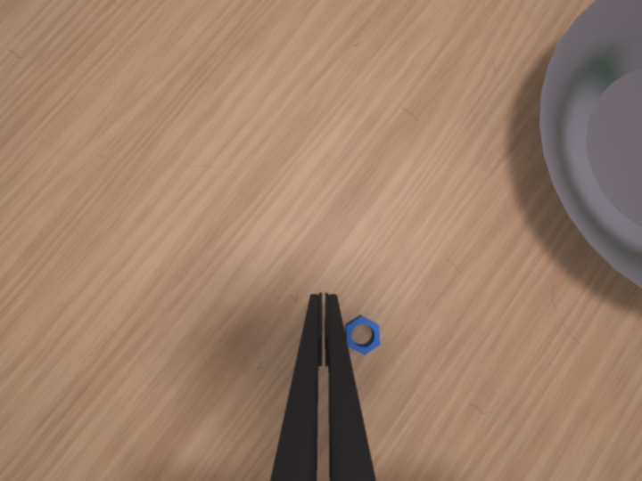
Report the depth value at the nut at (368, 344). I need it in cm. Round it. Just the number. Answer: 13
Measure how far the surface at (219, 459) and the nut at (368, 344) are from each other. I need it in cm. Round it. Just the number. Answer: 7
Estimate the camera's range to the surface at (365, 214). I need it in cm. Round it. Just the number. Answer: 14
Could you check which is nearer to the camera, the surface at (219, 459) or the surface at (246, 12)? Answer: surface at (219, 459)
Distance of the surface at (33, 47) from the lens? I need it in cm. Round it. Just the number. Answer: 14
i need the depth for the surface at (627, 448)
I need it in cm. Round it. Just the number. Answer: 13
The surface at (627, 448) from the surface at (365, 214), distance? I need it in cm. Round it. Just the number. Answer: 14
